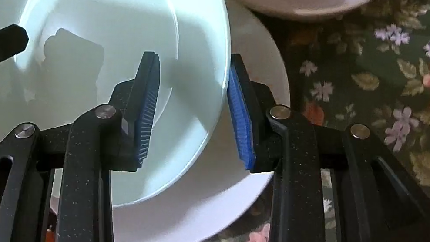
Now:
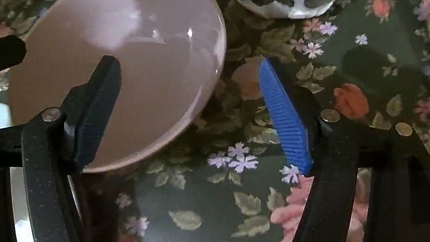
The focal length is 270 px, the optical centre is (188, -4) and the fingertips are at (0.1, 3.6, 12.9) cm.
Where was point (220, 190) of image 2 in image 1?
[387, 57]
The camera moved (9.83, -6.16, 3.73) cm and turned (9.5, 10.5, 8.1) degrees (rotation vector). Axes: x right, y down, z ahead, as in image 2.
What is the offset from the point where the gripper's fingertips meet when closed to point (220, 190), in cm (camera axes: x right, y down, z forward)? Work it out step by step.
Match in image 1: (387, 57)
Lens distortion: too large to triangulate
Estimated depth: about 12.5 cm
Right of the camera: about 1.8 cm
Down from the camera: about 11.2 cm
Offset = (right, down, depth) - fingertips = (1.8, 11.2, 12.5) - (0.1, 3.6, 12.9) = (1.7, 7.6, -0.4) cm
Would the fingertips close on that exact spot? no
